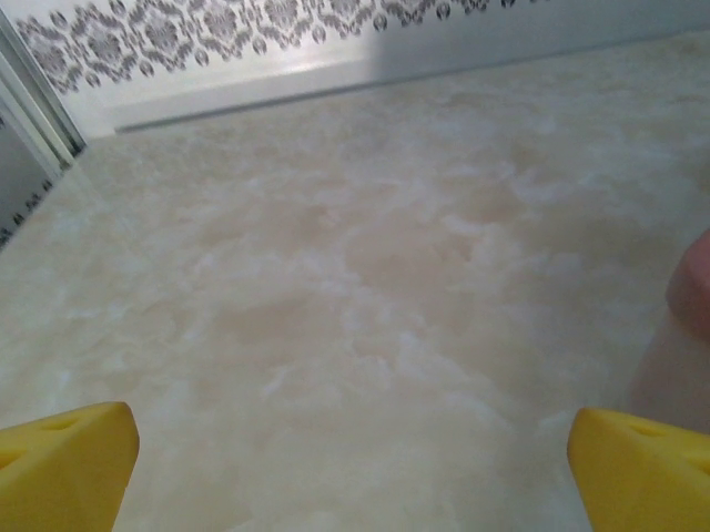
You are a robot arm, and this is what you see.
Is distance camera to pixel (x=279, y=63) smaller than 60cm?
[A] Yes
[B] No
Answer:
A
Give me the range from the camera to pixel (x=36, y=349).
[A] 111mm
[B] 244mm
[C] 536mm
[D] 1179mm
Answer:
B
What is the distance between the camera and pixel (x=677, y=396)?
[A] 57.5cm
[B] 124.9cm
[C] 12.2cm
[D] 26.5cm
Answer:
C
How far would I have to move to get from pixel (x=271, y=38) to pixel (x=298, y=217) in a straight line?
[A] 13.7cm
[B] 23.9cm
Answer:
B
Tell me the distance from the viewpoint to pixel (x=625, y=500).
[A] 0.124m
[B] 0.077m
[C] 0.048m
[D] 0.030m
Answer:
B
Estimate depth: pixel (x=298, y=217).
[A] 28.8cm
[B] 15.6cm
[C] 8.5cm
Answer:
A
